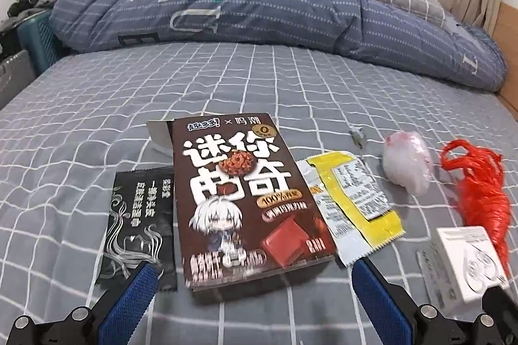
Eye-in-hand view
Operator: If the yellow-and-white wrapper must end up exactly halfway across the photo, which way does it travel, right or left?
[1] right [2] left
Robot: [2]
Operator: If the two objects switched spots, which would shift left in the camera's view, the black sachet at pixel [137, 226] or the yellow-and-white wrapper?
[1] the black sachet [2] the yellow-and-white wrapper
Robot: [2]
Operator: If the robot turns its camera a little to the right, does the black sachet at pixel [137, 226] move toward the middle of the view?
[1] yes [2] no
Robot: [2]
